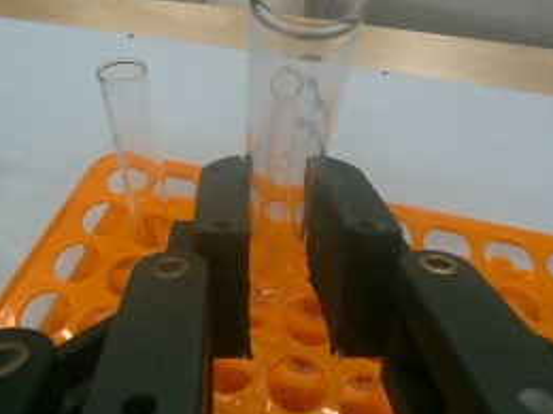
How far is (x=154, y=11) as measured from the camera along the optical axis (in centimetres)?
43.3

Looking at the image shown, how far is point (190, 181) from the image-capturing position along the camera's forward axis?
20.3 centimetres

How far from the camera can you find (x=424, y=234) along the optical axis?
0.188 metres

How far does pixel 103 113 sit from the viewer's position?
0.990 ft

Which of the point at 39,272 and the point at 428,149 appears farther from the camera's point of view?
the point at 428,149

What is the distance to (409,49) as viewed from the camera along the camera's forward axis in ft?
1.320

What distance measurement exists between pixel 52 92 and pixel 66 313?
212mm

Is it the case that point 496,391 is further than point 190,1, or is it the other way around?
point 190,1

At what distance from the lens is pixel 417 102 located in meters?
0.321

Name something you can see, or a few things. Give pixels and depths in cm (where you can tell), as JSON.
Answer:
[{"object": "clear glass test tube", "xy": [294, 107]}, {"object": "orange plastic rack", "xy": [539, 298], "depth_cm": 17.1}]

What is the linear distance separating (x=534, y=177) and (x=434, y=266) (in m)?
0.238

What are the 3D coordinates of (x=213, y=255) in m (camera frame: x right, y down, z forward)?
(-0.011, 0.008, 0.079)

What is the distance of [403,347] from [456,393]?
2.1 centimetres

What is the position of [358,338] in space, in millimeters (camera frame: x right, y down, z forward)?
(15, 24, 86)

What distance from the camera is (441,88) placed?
333mm

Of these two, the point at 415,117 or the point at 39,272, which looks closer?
the point at 39,272

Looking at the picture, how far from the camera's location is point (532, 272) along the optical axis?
0.588 feet

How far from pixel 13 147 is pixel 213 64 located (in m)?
0.151
